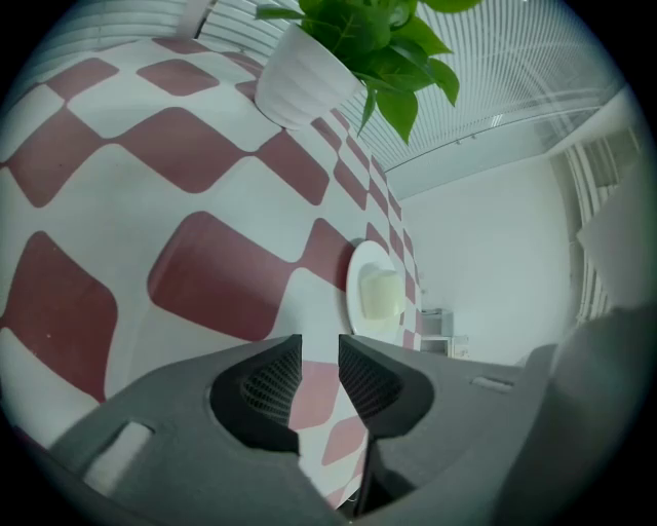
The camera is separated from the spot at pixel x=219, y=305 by 8.5cm.
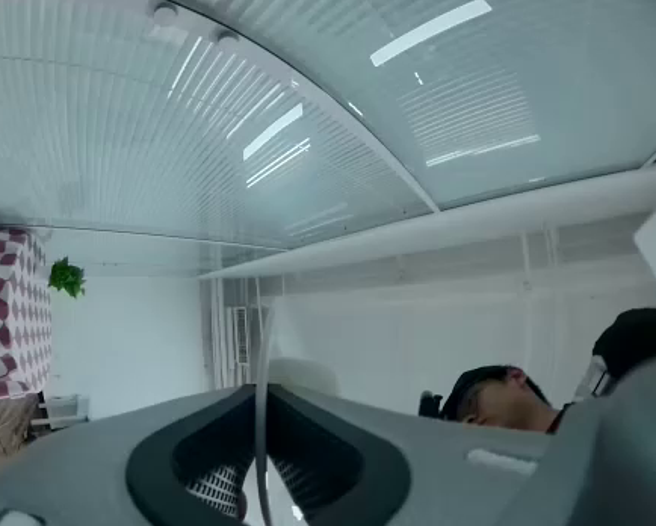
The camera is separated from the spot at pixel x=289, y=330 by 315.3cm.
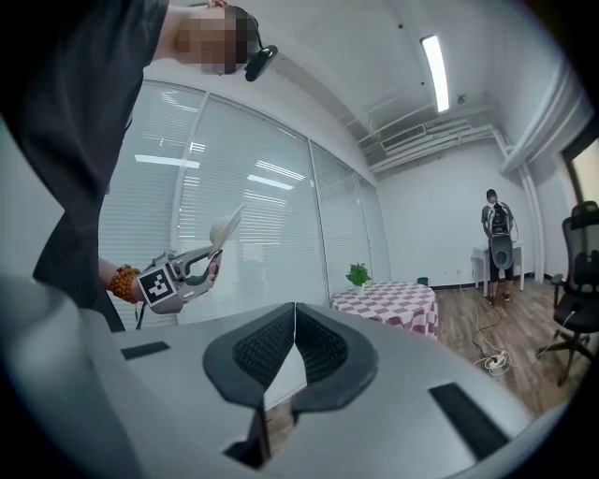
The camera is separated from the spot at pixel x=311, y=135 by 145.2cm.
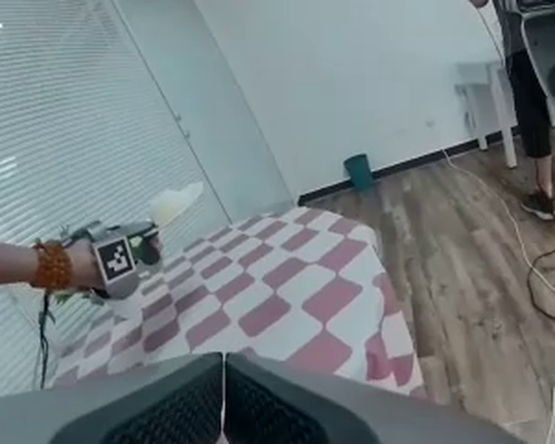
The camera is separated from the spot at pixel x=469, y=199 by 163.7cm.
